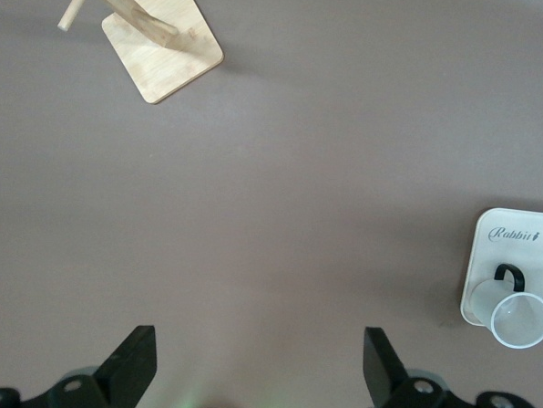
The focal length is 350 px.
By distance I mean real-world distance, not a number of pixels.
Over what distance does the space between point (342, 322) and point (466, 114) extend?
433mm

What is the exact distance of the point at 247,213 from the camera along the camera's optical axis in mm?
649

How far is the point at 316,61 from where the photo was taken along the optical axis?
23.85 inches

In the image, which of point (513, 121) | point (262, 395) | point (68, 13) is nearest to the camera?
point (68, 13)

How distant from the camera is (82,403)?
0.315 feet

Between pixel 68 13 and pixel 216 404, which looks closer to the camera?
pixel 68 13

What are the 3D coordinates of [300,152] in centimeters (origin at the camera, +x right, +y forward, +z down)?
(5.1, 62.8, -9.0)

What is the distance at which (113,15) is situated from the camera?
61.4 cm

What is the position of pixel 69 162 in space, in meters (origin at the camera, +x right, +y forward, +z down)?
(-0.374, 0.662, -0.076)

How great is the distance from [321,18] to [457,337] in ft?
2.054

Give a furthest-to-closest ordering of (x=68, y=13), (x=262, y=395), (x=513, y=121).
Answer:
(x=262, y=395)
(x=513, y=121)
(x=68, y=13)

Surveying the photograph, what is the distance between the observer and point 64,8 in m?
0.628

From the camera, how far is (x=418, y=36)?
587 mm

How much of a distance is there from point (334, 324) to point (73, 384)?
61.2 centimetres

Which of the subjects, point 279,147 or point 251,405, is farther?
point 251,405

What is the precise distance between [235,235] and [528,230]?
52.7cm

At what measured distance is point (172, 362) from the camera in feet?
2.291

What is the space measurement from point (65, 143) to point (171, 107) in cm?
21.3

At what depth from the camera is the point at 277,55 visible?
61.0 centimetres

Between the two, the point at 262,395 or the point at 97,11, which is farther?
the point at 262,395

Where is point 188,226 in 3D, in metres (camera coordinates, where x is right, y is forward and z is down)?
(-0.155, 0.660, 0.043)

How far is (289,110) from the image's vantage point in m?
0.620

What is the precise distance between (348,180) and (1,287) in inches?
27.87
